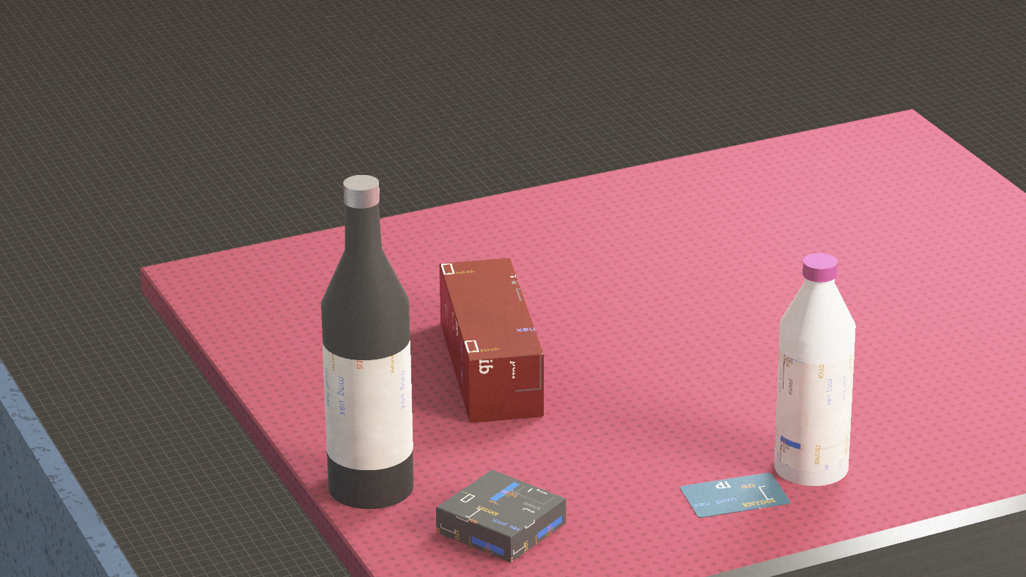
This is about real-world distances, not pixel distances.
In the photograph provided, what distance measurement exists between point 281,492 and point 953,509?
1.866 meters

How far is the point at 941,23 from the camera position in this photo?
5.961 meters

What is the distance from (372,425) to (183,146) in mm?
2825

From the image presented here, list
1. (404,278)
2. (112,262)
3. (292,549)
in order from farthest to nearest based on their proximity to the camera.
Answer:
(112,262)
(292,549)
(404,278)

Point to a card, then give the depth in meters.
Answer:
(734, 495), 2.795 meters

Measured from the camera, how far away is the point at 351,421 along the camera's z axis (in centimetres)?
274.1

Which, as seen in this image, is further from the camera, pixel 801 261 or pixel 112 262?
pixel 112 262

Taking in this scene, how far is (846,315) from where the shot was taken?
9.039 ft

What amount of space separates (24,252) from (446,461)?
7.973 feet

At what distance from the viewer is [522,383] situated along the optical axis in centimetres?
289.9

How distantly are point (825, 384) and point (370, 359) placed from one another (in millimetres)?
399

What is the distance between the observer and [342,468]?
277.0 cm

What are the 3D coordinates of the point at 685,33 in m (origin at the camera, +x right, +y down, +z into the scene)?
(0.323, -0.478, 5.927)

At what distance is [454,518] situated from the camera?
2.725 meters

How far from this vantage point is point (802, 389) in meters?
2.766

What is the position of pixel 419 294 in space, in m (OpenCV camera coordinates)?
(-0.092, 0.006, 3.132)

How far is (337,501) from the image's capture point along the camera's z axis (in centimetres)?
279.1

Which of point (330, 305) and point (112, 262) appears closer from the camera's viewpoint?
point (330, 305)
